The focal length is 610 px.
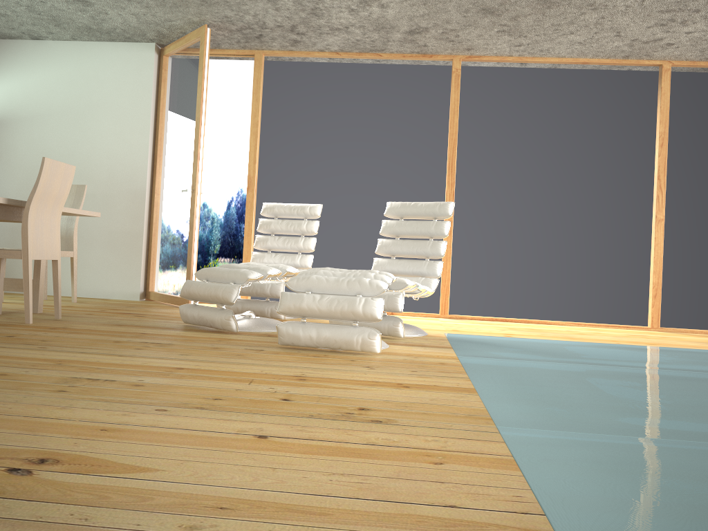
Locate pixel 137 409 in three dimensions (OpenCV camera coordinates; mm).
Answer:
(-661, 496, 1869)

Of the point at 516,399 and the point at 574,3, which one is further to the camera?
the point at 574,3

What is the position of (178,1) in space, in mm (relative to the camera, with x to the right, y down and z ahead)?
(-1380, -1932, 4826)

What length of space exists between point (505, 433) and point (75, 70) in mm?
5599

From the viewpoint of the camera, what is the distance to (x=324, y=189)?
5.80 m

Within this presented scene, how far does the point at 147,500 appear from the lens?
1194 mm

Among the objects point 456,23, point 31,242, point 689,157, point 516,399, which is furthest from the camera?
point 689,157

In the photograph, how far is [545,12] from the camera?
465 cm

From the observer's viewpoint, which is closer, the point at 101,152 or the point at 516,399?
the point at 516,399

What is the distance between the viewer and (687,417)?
2.16 m

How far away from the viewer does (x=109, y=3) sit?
4927mm

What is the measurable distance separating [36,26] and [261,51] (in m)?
2.02

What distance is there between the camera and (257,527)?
3.62 ft

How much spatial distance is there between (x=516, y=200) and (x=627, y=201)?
3.23 ft

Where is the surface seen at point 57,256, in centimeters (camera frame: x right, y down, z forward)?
(-195, 6, 402)

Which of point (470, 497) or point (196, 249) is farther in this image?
point (196, 249)

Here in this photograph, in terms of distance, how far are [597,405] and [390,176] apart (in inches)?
147

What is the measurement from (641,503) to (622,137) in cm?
490

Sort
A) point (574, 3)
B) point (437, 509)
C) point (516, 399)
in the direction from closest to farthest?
point (437, 509) → point (516, 399) → point (574, 3)

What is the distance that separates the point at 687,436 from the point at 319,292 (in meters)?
1.92

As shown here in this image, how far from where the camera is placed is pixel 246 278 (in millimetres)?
3794

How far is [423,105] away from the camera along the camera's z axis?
5.74 meters

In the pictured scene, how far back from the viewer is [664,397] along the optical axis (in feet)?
8.16
